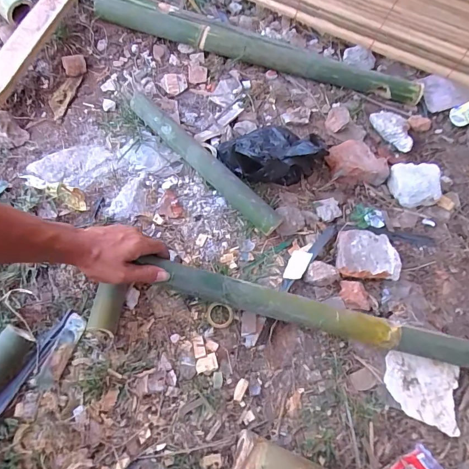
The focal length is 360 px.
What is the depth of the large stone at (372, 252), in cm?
63.1
